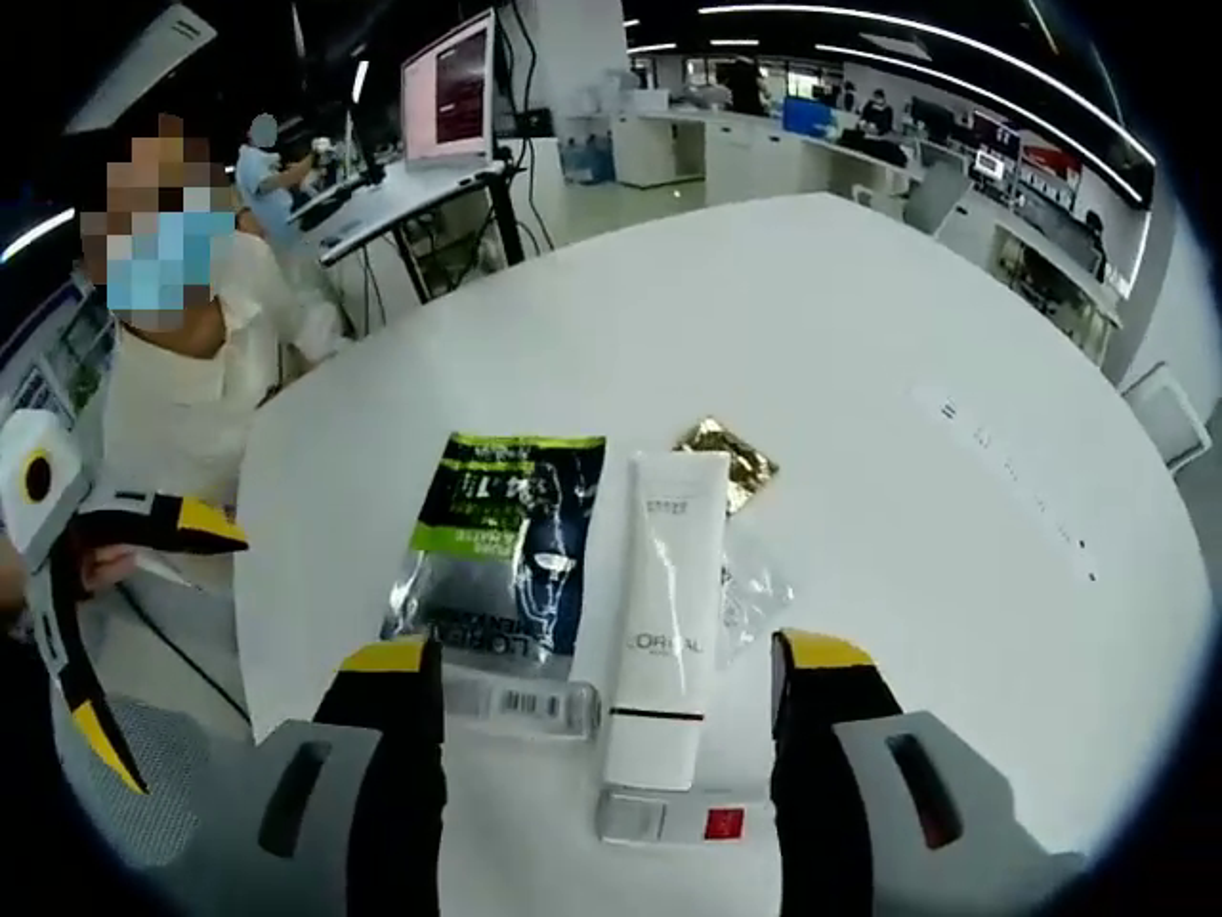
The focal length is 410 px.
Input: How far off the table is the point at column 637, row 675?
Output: 27 mm
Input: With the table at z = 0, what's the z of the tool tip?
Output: 75 mm
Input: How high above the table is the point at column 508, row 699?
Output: 29 mm
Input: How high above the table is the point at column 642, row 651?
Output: 27 mm
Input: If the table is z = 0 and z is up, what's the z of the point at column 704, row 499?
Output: 16 mm
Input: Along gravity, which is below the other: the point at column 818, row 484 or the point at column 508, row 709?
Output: the point at column 818, row 484
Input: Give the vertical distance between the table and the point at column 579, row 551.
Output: 0 mm
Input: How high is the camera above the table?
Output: 210 mm
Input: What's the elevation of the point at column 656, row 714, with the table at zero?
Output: 29 mm
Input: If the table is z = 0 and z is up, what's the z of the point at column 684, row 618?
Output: 26 mm
